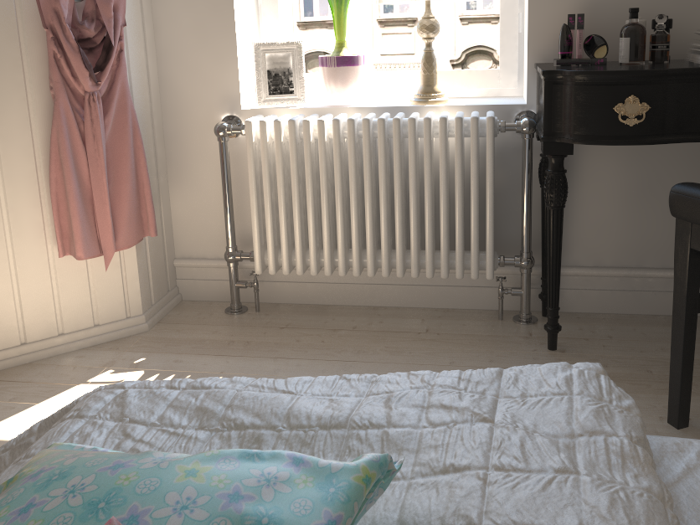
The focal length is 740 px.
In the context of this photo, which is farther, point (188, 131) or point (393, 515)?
point (188, 131)

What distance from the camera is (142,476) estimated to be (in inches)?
22.2

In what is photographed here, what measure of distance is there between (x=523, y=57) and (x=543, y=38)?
0.89 feet

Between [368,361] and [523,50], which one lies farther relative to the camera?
[523,50]

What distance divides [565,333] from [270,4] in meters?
1.52

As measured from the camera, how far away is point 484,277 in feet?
8.21

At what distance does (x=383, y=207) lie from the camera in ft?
7.64

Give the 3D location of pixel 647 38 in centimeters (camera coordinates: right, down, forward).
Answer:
(90, -68, 218)

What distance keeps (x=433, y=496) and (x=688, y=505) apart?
27 centimetres

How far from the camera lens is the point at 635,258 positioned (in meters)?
2.40

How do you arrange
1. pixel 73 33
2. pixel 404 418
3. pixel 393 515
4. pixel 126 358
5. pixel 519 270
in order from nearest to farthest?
pixel 393 515 < pixel 404 418 < pixel 73 33 < pixel 126 358 < pixel 519 270

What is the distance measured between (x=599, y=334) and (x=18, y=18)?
1.95 metres

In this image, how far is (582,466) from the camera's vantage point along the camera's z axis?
706 mm

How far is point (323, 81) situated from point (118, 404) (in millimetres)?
1717

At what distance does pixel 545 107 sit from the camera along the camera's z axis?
197cm

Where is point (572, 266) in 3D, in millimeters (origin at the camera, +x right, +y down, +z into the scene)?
(732, 13, 2439)

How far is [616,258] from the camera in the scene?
2410mm

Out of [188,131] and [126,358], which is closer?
[126,358]

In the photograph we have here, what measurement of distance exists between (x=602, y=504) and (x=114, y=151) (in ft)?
6.40

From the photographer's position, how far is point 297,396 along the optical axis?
923 millimetres

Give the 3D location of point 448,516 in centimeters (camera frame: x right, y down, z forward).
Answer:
(8, 22, 66)

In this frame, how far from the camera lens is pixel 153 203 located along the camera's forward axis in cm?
251

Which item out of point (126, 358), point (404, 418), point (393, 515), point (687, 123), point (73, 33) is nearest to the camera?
point (393, 515)
